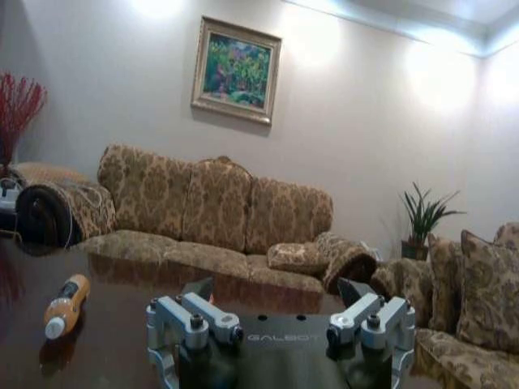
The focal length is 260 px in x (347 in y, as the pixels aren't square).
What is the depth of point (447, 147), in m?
2.828
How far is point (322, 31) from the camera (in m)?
2.667
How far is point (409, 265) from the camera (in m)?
1.546
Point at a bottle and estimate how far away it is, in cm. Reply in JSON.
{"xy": [66, 303], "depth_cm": 62.1}
